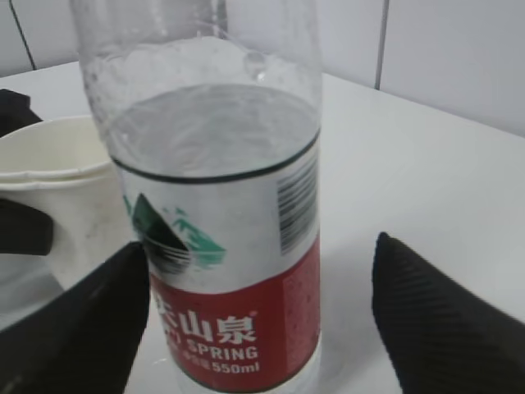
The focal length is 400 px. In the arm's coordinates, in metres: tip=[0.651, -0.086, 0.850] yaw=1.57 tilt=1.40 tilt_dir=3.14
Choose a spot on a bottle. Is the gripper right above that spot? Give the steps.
Bottle: pixel (230, 272)
Where the gripper would land: (260, 266)
Offset right in the image ≈ -0.008 m
Offset up in the image ≈ -0.009 m
Image right, in the arm's axes = (cos(yaw), sin(yaw)) = (cos(1.57), sin(1.57)) = (0.001, 1.000)
Image up, in the arm's axes = (-sin(yaw), cos(yaw)) = (-1.000, 0.001)
Move = offset right × image right + offset up × image up = -0.008 × (0.001, 1.000) + (-0.009) × (-1.000, 0.001) = (0.009, -0.008) m
Target = tip + move = (0.651, -0.086) + (0.009, -0.008) = (0.660, -0.094) m
Length of the move = √(0.009² + (-0.008)²) = 0.012 m
Lined up (within 0.02 m)? 0.012 < 0.02, so yes
